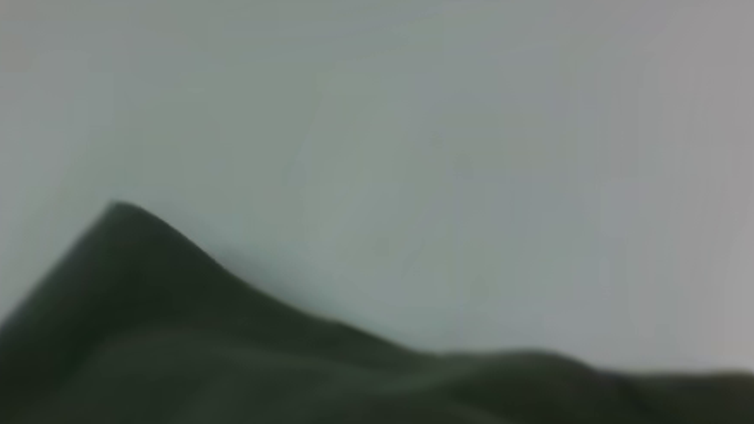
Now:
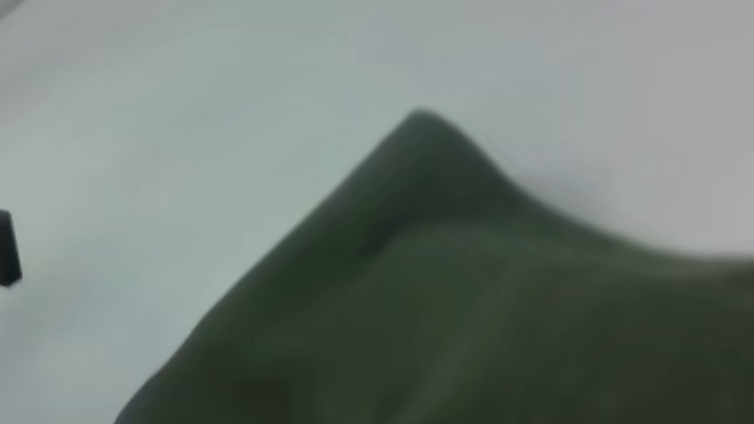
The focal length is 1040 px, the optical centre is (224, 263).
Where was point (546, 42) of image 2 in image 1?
[255, 95]
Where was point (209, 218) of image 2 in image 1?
out of view
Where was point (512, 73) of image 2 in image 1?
[222, 131]
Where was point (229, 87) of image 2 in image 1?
out of view
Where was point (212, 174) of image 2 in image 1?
out of view
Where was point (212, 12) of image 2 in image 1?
out of view
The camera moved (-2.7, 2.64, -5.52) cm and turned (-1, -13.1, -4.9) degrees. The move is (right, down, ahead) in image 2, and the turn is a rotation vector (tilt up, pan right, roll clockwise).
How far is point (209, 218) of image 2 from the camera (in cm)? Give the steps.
Match in image 1: out of view, so can't triangulate
Depth ≈ 45.9 cm
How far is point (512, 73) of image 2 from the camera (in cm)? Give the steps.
Match in image 1: (222, 131)
Lens distortion: small
Without the rotation = (222, 131) rotated by (1, 13.1, 4.9) degrees = (477, 119)
Disparity in y = 119 - 73 = 46 px
Pixels from centre = 119 - 263 = -144 px
Depth = (focal length · move down - pixels from centre · move ahead) / disparity = (1040 · 2.64 - (-144) · (-5.52)) / 46 = (2745.6 - 794.88) / 46 = 1950.72 / 46 = 42.4 cm
